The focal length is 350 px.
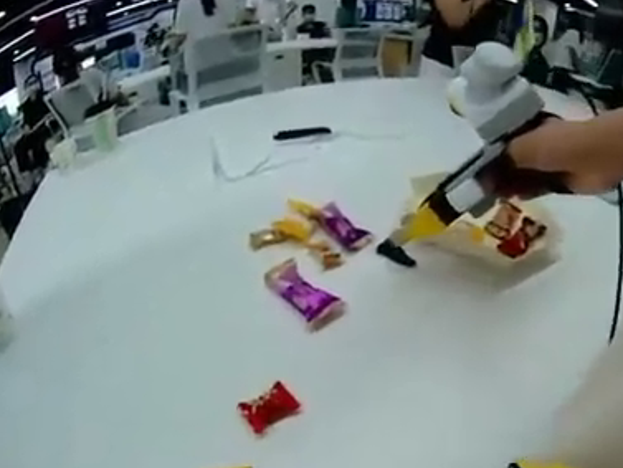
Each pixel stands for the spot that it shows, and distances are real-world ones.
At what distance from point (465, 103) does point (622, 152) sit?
13.6cm

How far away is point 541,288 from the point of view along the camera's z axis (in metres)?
0.333

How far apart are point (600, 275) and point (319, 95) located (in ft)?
3.017

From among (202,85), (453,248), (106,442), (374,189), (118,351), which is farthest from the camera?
(202,85)

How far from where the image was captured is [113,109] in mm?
789

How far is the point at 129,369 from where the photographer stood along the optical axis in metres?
0.295

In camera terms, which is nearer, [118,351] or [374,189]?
[118,351]

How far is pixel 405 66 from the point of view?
392.7 cm

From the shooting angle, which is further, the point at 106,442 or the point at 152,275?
the point at 152,275

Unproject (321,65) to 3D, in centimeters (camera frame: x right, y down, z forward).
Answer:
(2.5, -150.0, 286.8)

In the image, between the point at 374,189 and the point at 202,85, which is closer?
the point at 374,189

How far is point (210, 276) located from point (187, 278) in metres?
0.030

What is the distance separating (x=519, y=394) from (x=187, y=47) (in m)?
1.951

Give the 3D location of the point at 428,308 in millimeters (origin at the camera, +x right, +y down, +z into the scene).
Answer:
(115, 72, 325)

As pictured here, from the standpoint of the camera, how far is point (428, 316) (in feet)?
1.036

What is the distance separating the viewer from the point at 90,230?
0.522 meters

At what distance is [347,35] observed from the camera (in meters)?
2.691

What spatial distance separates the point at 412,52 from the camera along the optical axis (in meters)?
4.021

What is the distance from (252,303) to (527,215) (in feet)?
1.260

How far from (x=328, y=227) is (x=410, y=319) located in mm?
167

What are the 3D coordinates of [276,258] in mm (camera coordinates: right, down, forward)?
(-40, 28, 404)

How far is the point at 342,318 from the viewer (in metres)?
0.324

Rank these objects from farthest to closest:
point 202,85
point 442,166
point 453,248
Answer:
point 202,85, point 442,166, point 453,248
